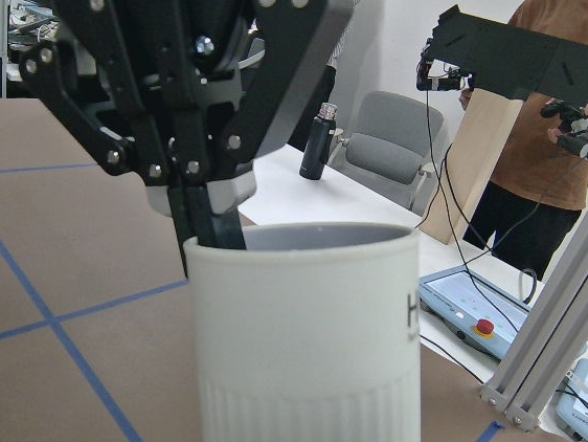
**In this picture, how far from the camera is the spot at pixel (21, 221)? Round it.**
28 in

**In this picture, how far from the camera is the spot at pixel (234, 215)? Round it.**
7 in

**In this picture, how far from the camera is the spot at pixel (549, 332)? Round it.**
21 in

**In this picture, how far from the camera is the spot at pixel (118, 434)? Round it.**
18 in

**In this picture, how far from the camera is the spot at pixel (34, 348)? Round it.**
20 in

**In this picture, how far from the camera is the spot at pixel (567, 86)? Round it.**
41 in

